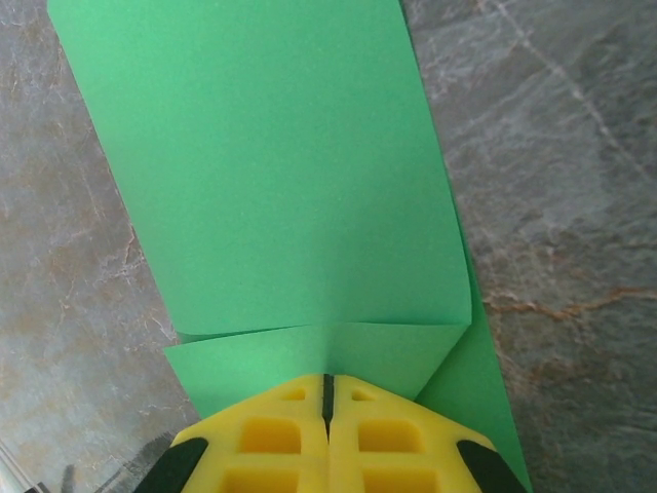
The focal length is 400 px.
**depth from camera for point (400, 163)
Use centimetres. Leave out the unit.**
6.8

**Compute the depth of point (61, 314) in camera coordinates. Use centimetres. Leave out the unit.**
21.0

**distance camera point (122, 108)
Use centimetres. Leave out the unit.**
11.6

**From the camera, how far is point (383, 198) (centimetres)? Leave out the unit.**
7.2

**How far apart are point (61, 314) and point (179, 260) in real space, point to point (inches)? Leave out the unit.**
5.4

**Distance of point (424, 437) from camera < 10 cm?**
Yes.

